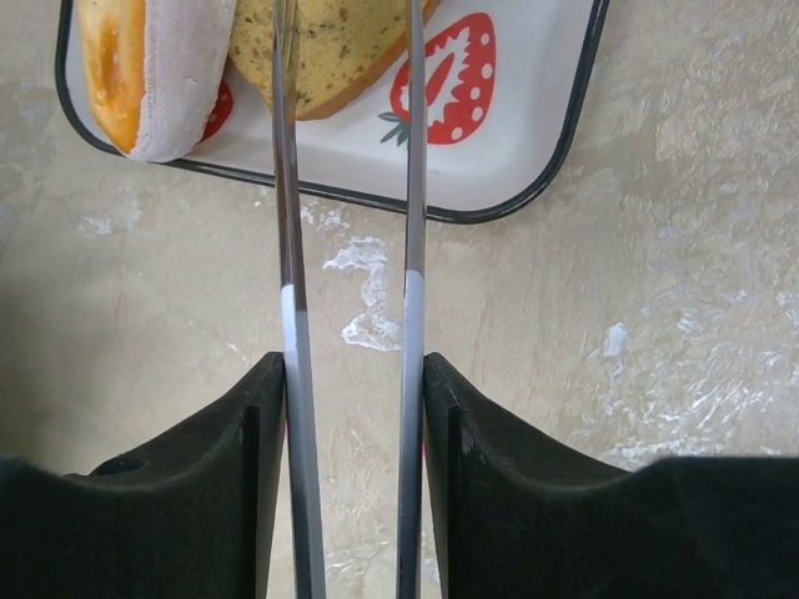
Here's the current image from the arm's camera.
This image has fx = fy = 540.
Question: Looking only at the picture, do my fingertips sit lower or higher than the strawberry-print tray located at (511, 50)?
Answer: The fingertips are lower in the picture.

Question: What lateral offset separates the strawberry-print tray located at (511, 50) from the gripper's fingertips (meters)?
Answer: Approximately 0.068 m to the right.

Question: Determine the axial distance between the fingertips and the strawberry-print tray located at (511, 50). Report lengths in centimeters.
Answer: 15.4 cm along the approach axis.

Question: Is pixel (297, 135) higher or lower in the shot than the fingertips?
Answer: In the shot, pixel (297, 135) appears higher than the fingertips.

